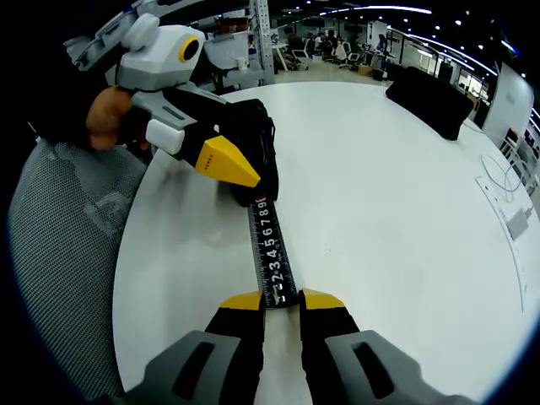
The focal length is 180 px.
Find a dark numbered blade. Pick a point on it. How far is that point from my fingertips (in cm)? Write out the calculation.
Where the fingertips would meet: pixel (281, 289), depth ≈ 12.5 cm
Dark numbered blade: pixel (276, 280), depth ≈ 11.7 cm
Forward = object depth − fingertip depth = 11.7 − 12.5 = -0.8 cm
Right of the fingertips ≈ -0.4 cm
Down from the fingertips ≈ -1.1 cm
Total distance = √(forward² + right² + down²) = √((-0.8)² + (-0.4)² + (-1.1)²) = 1.4 cm
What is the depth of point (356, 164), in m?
0.198
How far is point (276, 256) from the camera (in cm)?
12.8
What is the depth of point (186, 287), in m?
0.129
